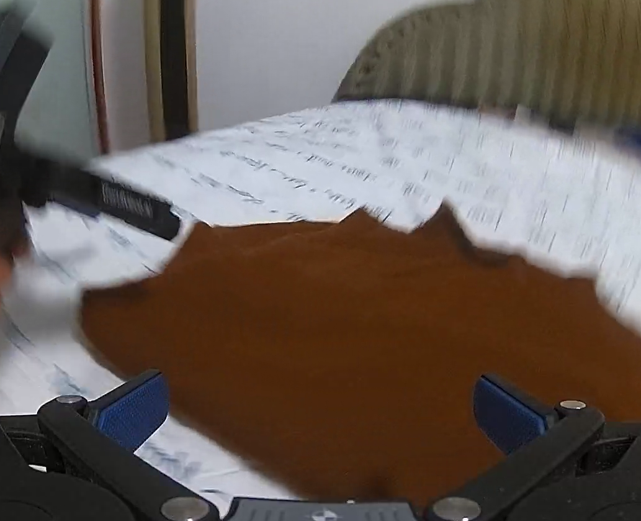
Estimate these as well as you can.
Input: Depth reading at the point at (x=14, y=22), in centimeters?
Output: roughly 16.0cm
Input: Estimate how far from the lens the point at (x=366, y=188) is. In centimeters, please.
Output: roughly 51.3cm
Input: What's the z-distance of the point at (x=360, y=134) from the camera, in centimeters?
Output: roughly 67.5cm
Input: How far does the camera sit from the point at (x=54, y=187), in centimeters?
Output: roughly 20.8cm
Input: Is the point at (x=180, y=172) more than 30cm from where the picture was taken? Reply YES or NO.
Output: YES
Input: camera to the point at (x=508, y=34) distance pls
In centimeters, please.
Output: roughly 119.4cm
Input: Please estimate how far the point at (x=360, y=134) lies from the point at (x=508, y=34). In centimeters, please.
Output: roughly 87.6cm
